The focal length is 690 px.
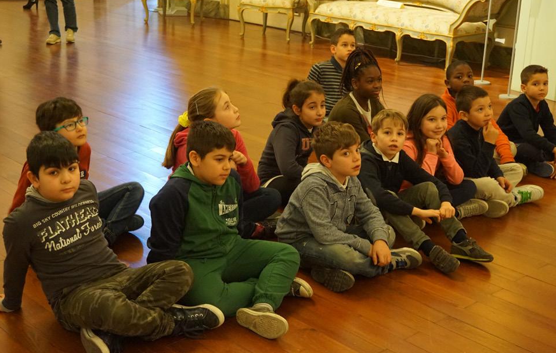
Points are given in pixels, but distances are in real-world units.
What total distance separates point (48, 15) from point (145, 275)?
274 inches

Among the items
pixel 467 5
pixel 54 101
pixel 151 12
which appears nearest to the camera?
pixel 54 101

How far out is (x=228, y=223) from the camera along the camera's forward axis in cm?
257

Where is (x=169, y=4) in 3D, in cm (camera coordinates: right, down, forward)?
(-189, -299, 1202)

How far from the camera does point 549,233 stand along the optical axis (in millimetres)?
3392

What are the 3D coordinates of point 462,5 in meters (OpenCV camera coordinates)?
(2.11, -1.95, 7.88)

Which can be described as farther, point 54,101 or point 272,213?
point 272,213

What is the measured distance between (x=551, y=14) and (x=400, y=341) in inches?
195

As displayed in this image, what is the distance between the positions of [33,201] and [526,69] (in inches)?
125

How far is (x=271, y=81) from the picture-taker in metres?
6.78

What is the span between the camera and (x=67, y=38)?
8.55 meters

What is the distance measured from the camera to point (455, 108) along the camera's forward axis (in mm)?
3995

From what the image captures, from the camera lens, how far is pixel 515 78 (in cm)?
695

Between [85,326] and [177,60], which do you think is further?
[177,60]

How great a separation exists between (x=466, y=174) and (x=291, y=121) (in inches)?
39.4

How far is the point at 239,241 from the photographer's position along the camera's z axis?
8.63ft

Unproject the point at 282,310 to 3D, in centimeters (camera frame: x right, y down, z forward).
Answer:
(2, 50, 256)

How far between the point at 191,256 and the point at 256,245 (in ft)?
0.89

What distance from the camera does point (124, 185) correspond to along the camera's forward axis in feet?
10.2

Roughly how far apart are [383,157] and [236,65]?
4.67 metres

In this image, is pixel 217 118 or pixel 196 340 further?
pixel 217 118

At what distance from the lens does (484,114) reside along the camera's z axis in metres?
3.56

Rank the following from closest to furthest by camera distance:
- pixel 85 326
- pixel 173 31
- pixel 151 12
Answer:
pixel 85 326
pixel 173 31
pixel 151 12
